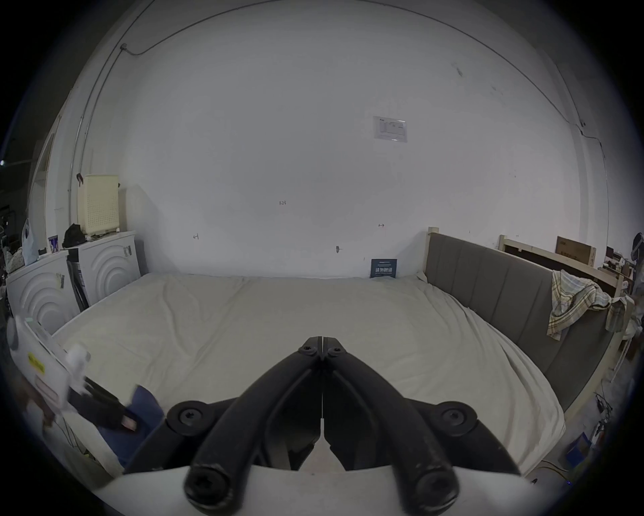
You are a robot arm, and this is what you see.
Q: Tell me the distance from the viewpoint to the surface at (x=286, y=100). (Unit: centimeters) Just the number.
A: 93.6
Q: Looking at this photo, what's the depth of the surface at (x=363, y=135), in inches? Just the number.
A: 39.8
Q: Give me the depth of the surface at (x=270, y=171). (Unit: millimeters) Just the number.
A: 1061
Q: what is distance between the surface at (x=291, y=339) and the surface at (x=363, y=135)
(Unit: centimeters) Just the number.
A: 116.6
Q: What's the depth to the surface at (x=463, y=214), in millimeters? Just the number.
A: 1129
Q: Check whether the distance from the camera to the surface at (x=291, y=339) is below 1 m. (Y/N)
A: Y.
